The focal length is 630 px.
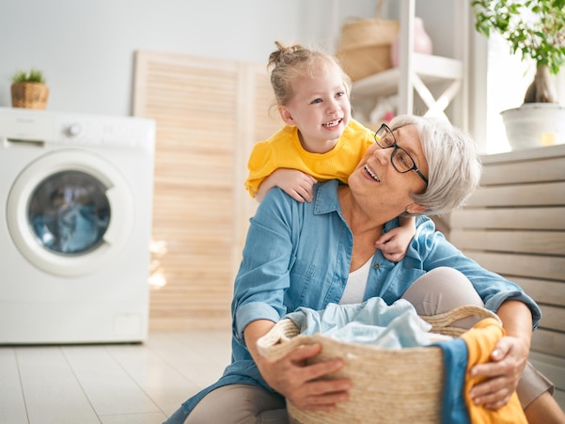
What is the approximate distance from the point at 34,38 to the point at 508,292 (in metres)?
2.87

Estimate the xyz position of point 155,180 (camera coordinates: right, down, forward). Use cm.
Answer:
(-69, -17, 341)

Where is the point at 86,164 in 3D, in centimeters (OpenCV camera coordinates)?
(-90, -22, 287)

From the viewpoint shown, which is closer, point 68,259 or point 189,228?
point 68,259

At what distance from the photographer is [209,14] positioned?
362cm

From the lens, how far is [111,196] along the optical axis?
114 inches

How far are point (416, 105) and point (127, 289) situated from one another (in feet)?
5.80

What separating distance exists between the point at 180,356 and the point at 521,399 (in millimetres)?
1717

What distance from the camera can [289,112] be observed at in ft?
5.50

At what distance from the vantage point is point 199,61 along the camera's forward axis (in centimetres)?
352

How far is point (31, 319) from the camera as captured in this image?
9.19 feet

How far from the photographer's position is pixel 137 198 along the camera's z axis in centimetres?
296

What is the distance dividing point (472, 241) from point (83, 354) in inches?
68.3

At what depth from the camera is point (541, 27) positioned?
2.52m

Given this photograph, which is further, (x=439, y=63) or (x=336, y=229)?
(x=439, y=63)

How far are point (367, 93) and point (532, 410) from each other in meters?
2.67

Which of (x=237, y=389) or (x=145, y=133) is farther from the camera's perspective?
(x=145, y=133)

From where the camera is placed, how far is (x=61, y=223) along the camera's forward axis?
113 inches

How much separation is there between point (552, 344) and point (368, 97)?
6.52ft

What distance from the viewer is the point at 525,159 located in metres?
2.39

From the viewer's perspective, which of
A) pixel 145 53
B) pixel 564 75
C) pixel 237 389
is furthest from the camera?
pixel 145 53

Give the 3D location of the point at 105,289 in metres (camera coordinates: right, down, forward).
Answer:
(-0.82, 0.36, 2.90)

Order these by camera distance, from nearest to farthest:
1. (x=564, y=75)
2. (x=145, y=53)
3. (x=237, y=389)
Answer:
(x=237, y=389)
(x=564, y=75)
(x=145, y=53)
